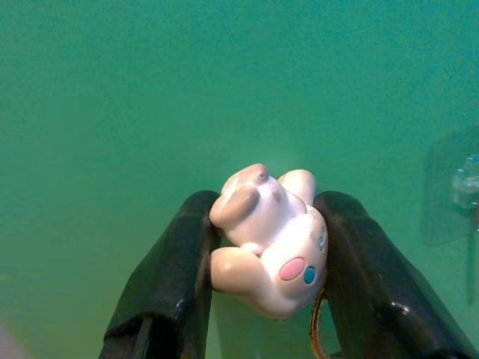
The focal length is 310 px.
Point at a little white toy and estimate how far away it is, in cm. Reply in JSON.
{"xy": [275, 269], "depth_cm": 7.5}
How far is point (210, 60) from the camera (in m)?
0.092
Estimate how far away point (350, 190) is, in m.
0.111
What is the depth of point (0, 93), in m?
0.092
